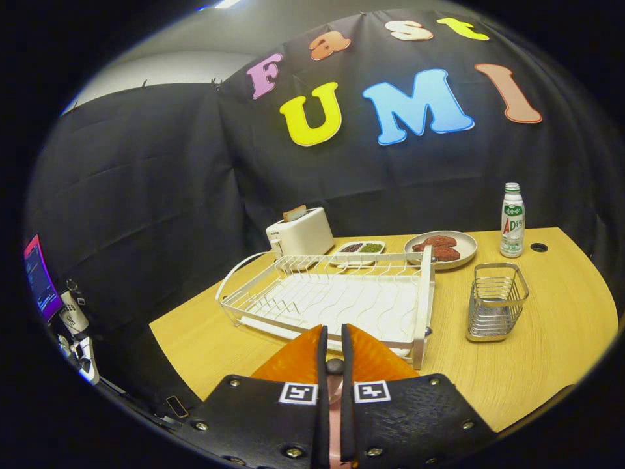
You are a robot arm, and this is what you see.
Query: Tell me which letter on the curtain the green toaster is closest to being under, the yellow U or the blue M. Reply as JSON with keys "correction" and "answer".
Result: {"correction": "The toaster is white, not green.", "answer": "yellow U"}
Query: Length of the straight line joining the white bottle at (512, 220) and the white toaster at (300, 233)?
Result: approximately 56.0 cm
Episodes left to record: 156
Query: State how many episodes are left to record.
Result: 156 episodes
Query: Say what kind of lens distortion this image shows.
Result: Strong fisheye distortion with dark corners
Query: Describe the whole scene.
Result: A gripper with orange fingers reaches towards a light wooden table that holds a white rack, a toaster, a plate of food, a bottle and a metal wire basket. Behind the table hangs a dark curtain decorated with large colourful letters. Part of a lit screen is visible at the left edge.
